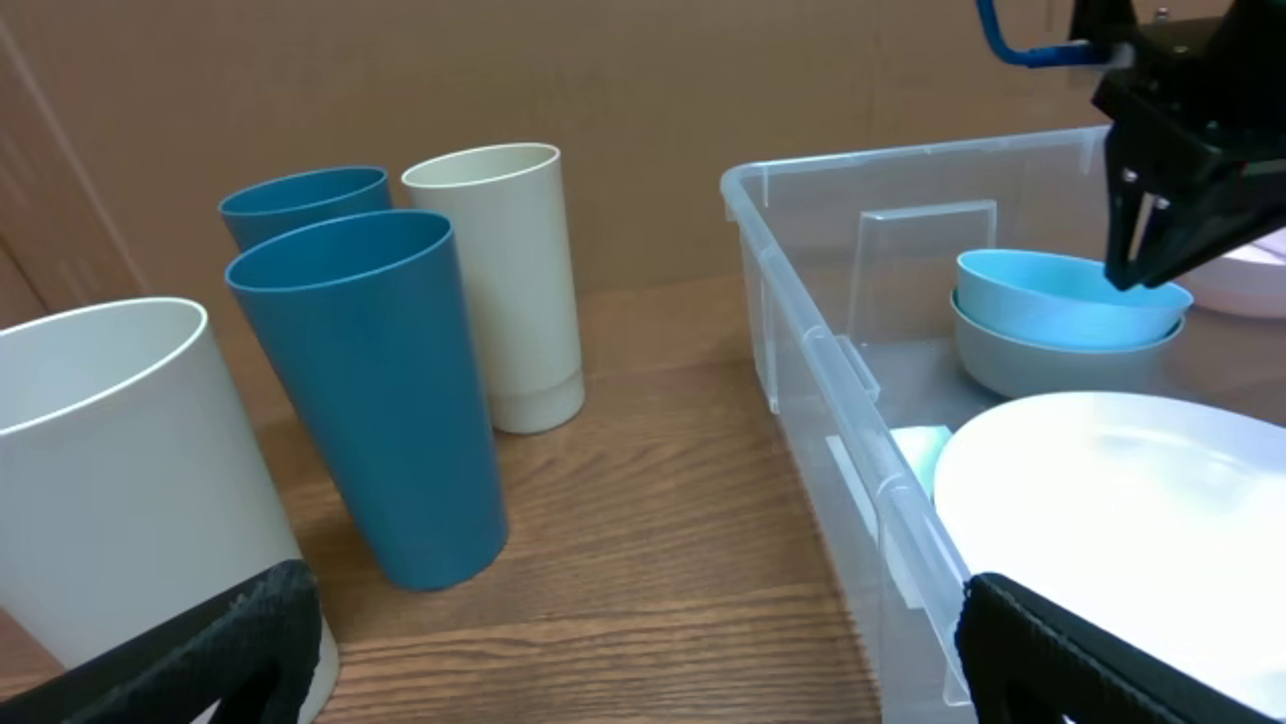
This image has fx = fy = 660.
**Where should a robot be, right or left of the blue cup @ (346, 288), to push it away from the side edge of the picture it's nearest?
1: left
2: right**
1: left

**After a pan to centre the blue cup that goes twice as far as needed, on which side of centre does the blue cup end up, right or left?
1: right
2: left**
1: right

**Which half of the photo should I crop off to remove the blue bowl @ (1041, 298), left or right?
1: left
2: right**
2: right

